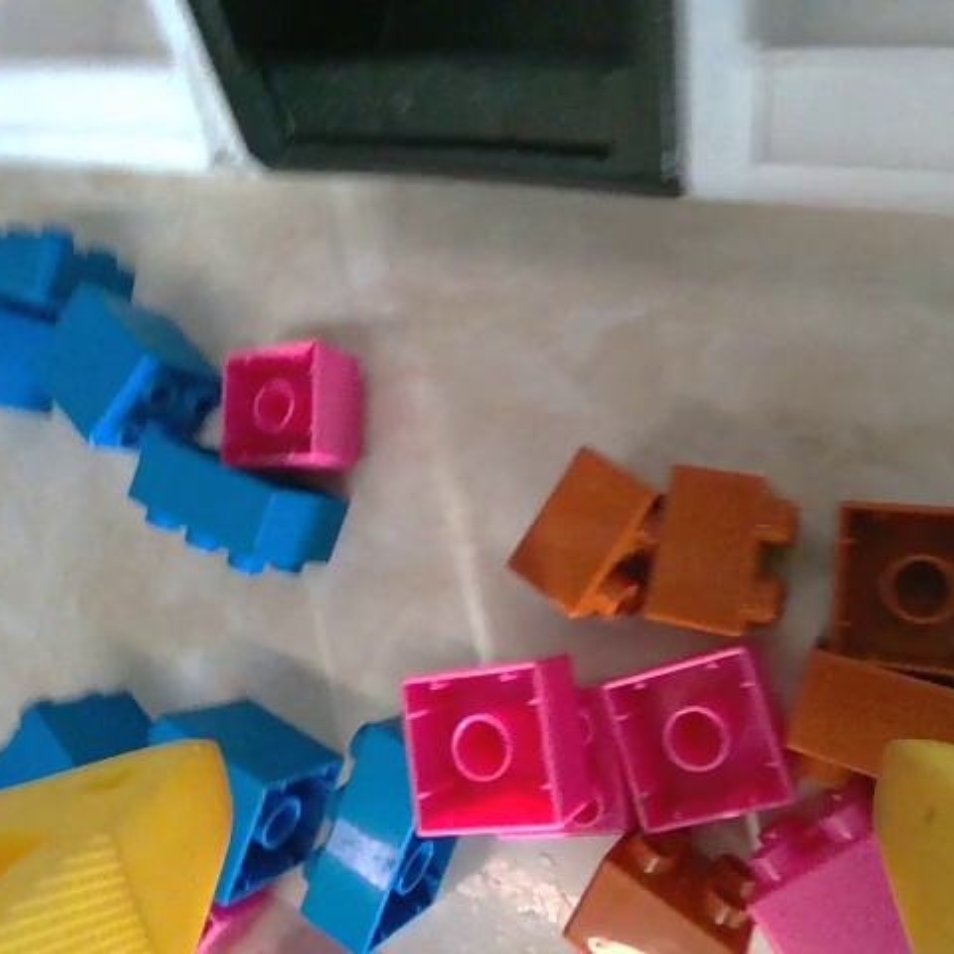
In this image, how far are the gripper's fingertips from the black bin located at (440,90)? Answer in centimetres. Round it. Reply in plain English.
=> Straight-line range from the fingertips to the black bin located at (440,90): 16 cm.
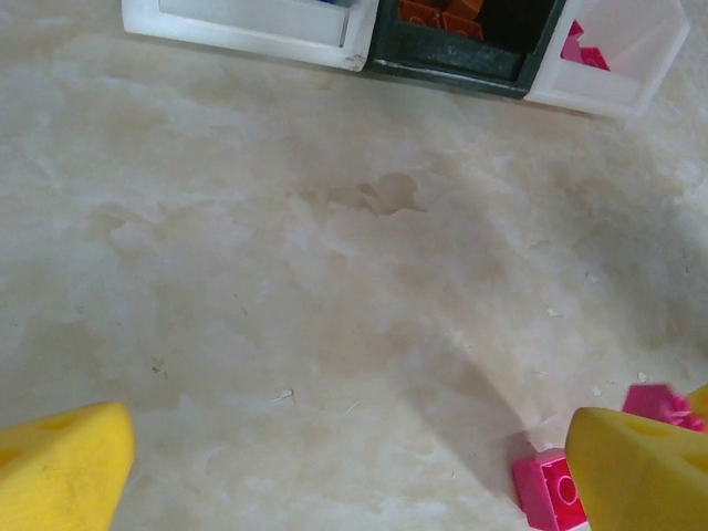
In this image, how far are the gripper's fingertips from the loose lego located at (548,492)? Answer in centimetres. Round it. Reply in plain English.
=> Straight-line range from the fingertips to the loose lego located at (548,492): 17 cm.
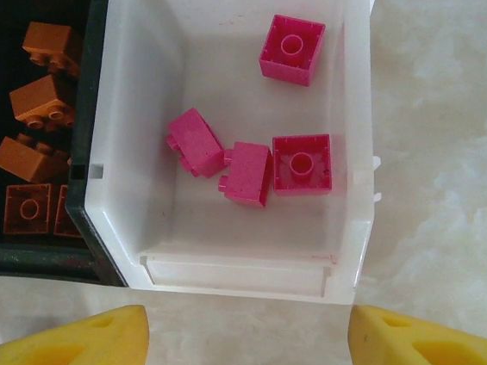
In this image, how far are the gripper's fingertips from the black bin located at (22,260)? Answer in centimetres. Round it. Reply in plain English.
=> Straight-line range from the fingertips to the black bin located at (22,260): 16 cm.
